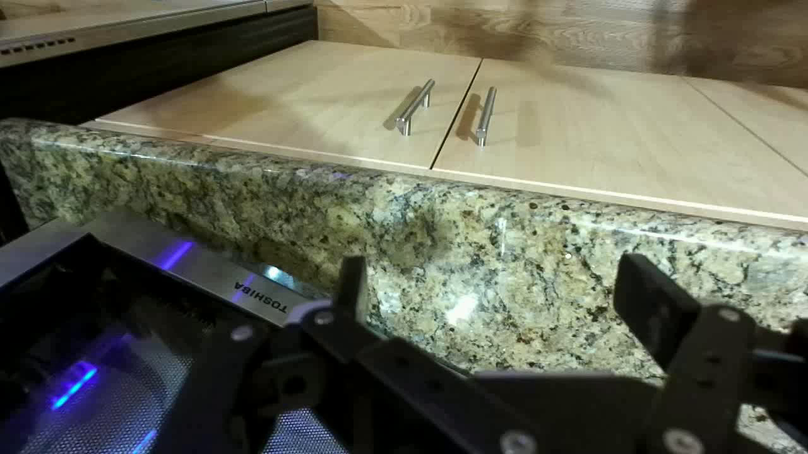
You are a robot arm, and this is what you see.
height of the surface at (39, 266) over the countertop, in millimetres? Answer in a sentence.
Measured up from the countertop, the surface at (39, 266) is at 133 millimetres.
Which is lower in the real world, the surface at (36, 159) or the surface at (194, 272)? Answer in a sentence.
Of the surface at (36, 159) and the surface at (194, 272), the surface at (36, 159) is lower.
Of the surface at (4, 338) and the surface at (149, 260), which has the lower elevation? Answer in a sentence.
Of the surface at (4, 338) and the surface at (149, 260), the surface at (149, 260) is lower.
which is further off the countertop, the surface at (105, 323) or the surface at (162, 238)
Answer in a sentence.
The one that's higher is the surface at (105, 323).
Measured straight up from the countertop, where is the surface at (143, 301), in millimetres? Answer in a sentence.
Relative to the countertop, the height of the surface at (143, 301) is 79 millimetres.
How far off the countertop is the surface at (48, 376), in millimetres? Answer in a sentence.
The surface at (48, 376) is 163 millimetres above the countertop.
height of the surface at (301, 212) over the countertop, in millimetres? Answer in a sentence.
Measured up from the countertop, the surface at (301, 212) is at 0 millimetres.
